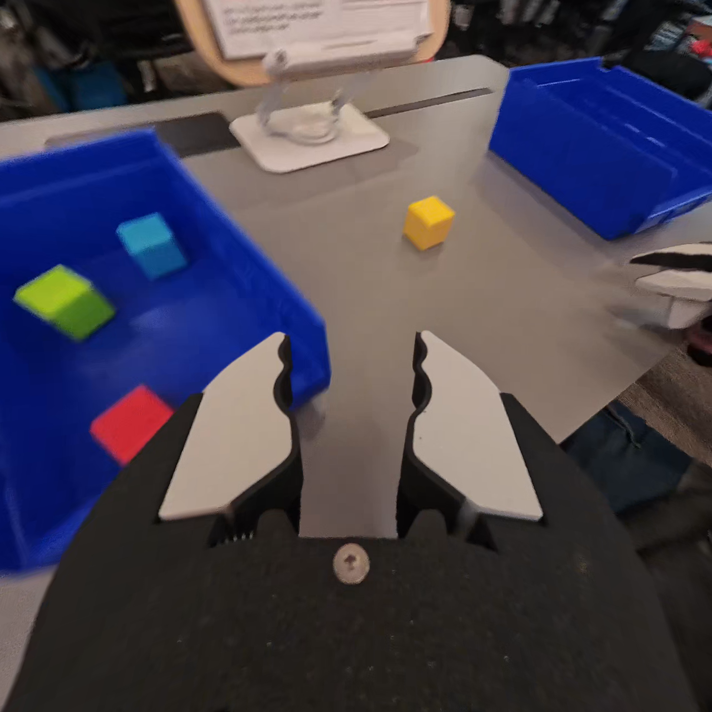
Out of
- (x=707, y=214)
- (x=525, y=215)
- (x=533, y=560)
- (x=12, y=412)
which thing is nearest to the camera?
(x=533, y=560)

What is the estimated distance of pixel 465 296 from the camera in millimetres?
351

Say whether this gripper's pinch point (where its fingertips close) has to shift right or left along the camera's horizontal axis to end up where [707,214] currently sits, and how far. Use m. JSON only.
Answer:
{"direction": "right", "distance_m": 0.565}

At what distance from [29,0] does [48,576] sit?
228.4 cm

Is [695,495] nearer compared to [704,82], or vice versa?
[695,495]

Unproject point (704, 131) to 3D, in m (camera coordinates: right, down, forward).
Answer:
(0.501, -0.323, 0.430)

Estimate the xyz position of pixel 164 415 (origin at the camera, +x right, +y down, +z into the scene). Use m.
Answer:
(-0.136, 0.042, 0.213)

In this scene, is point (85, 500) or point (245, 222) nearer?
point (85, 500)

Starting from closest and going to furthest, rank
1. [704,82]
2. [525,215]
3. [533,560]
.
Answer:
[533,560], [525,215], [704,82]

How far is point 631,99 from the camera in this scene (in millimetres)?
482

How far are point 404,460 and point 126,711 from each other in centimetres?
5.7

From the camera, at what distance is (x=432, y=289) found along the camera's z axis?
13.88 inches

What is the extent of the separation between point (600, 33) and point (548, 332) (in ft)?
15.34

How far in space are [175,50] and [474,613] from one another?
2.08 m

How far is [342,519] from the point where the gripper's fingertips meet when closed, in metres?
0.16

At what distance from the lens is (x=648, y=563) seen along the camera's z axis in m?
0.28

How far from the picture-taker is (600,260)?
402mm

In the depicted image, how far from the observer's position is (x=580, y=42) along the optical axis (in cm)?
285.6

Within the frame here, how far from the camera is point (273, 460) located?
70mm

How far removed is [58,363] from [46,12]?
2122 mm

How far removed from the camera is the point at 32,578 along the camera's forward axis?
0.642ft

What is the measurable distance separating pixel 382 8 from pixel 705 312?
48.7 centimetres

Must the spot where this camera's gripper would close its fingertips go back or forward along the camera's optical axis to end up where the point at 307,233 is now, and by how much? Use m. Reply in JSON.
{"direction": "forward", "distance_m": 0.239}

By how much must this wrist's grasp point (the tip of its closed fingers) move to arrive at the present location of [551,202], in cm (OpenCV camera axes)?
(30.2, -22.7, 31.7)

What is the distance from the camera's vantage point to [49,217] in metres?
0.28

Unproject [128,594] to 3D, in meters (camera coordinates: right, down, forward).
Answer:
(-0.037, 0.039, 0.049)

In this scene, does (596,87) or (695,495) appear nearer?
(695,495)
